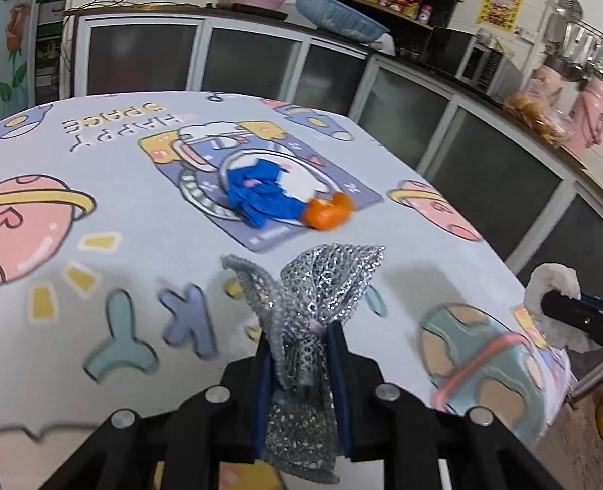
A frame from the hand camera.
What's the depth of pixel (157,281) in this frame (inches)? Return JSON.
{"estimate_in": 8}
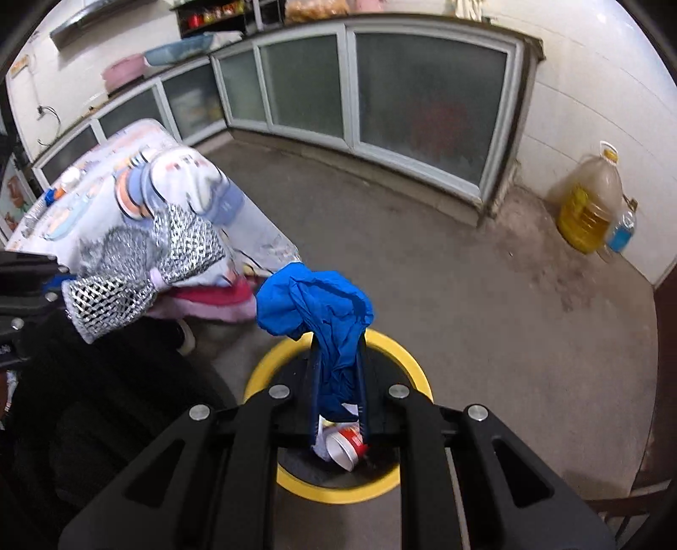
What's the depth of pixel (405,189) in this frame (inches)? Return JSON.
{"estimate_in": 40}
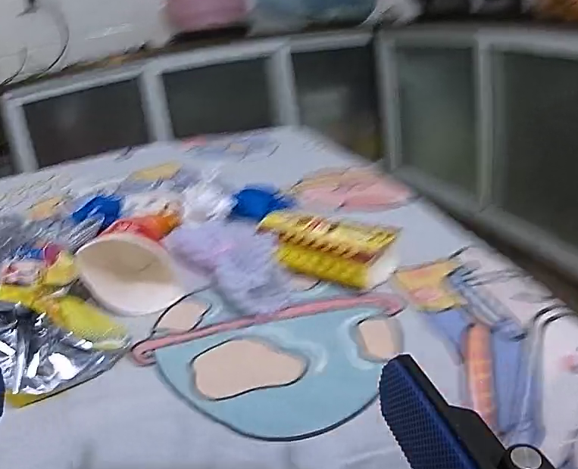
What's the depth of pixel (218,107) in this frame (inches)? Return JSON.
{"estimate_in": 61}
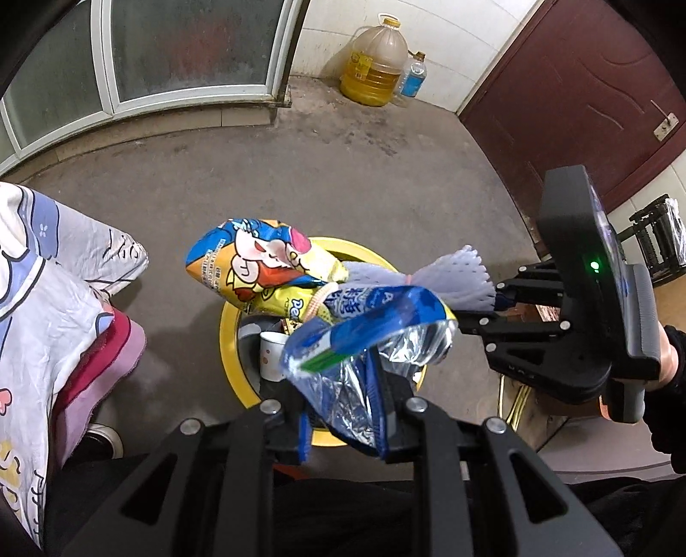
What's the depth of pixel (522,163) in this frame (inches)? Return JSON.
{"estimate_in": 40}
